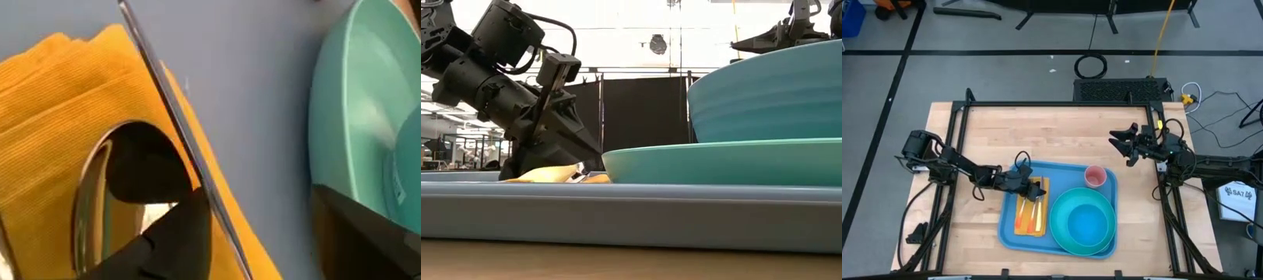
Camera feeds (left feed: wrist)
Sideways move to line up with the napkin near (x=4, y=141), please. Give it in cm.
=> left 6.8 cm
